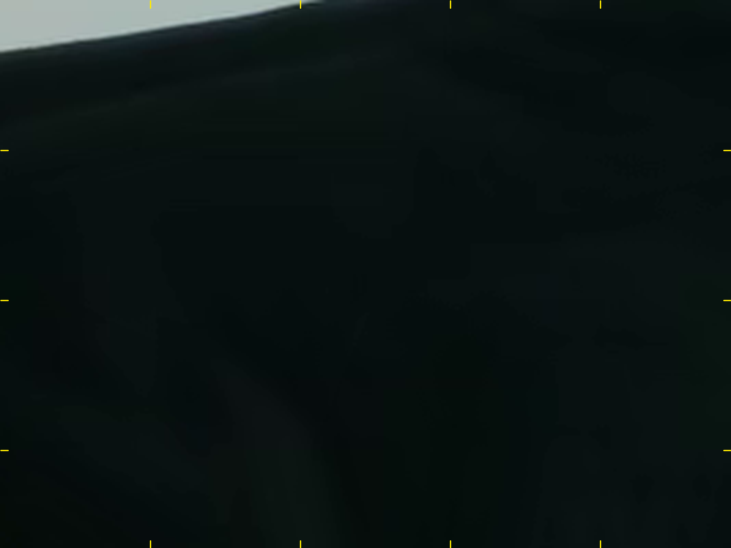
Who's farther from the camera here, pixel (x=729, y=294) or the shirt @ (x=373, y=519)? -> pixel (x=729, y=294)
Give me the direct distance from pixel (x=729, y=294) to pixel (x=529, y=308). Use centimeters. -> 6.1 centimetres
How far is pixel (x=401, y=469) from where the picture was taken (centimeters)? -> 29.5 centimetres
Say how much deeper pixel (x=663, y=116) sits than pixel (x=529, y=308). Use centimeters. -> 8.3 centimetres
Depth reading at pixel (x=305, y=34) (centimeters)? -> 37.8 centimetres
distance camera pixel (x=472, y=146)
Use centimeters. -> 37.2 centimetres
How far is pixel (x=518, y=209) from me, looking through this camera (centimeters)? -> 36.6 centimetres
